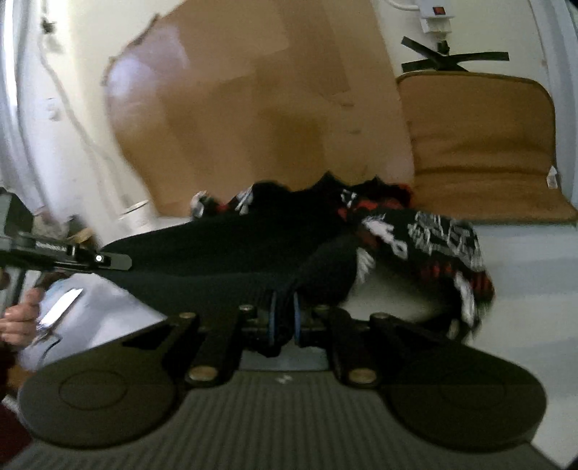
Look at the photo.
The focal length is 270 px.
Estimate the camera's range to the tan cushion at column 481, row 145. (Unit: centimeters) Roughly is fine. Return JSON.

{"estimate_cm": 52}

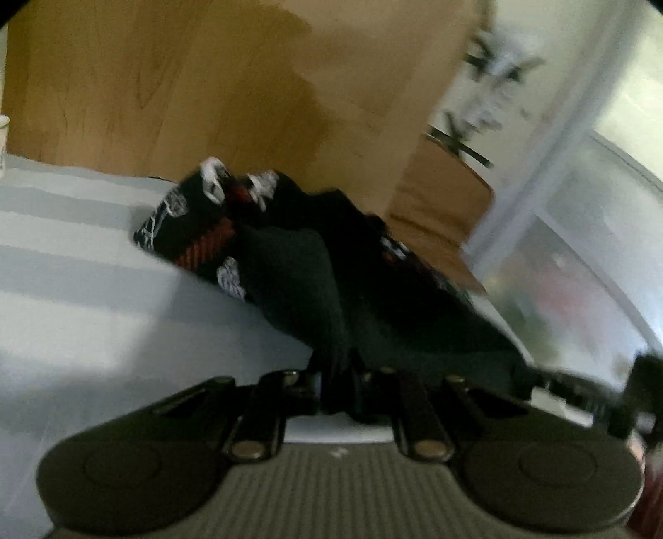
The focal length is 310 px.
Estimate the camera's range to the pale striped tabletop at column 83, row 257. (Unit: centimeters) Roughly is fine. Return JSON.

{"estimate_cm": 26}

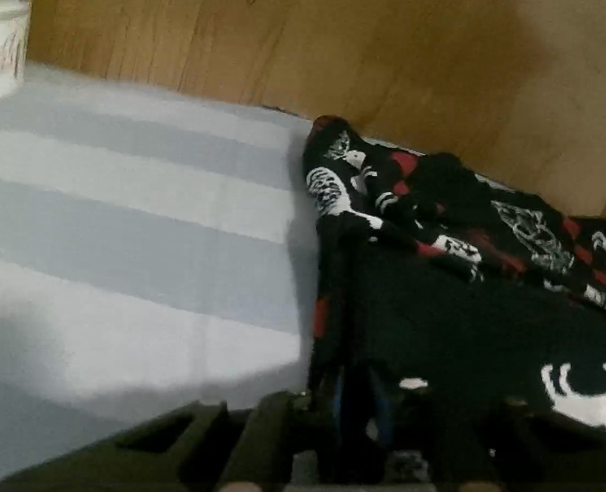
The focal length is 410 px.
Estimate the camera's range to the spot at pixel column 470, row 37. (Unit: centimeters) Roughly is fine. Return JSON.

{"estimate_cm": 35}

